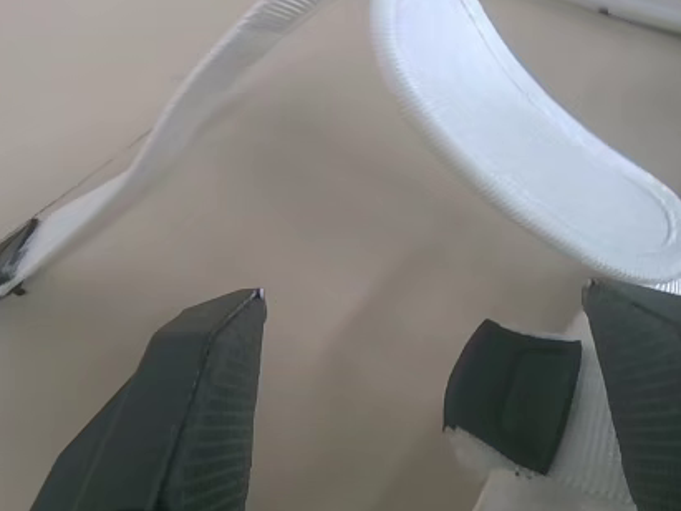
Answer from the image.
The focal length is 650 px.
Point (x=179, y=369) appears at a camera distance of 0.071m.
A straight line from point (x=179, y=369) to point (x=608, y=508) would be 0.067m long.
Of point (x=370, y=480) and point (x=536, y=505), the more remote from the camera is point (x=370, y=480).
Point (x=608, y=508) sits 0.094m from the camera.
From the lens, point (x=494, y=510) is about 0.100m away.
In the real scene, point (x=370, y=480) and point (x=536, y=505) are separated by 0.042m, point to point.
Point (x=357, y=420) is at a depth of 0.144m.
